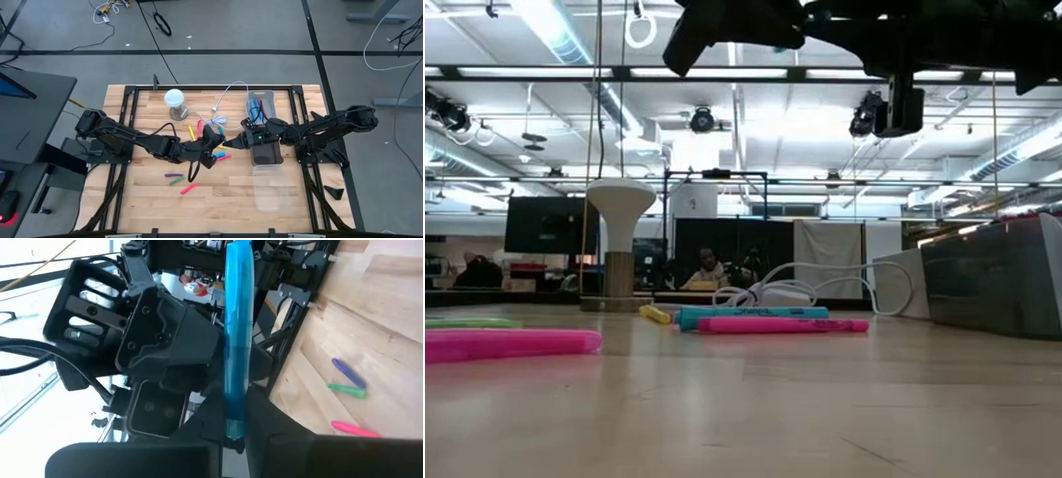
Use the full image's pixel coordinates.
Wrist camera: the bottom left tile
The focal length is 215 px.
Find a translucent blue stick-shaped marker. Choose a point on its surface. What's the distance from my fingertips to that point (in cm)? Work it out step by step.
Where the fingertips would meet: at (230, 396), depth ≈ 10.9 cm
Translucent blue stick-shaped marker: at (236, 339), depth ≈ 8.7 cm
Ahead = object depth − fingertip depth = 8.7 − 10.9 = -2.2 cm
Right of the fingertips ≈ 0.0 cm
Down from the fingertips ≈ -2.7 cm
Distance = √(ahead² + right² + down²) = √((-2.2)² + 0.0² + (-2.7)²) = 3.5 cm
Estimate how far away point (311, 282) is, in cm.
50.8
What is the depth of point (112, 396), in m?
0.16
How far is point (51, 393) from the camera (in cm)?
306.8
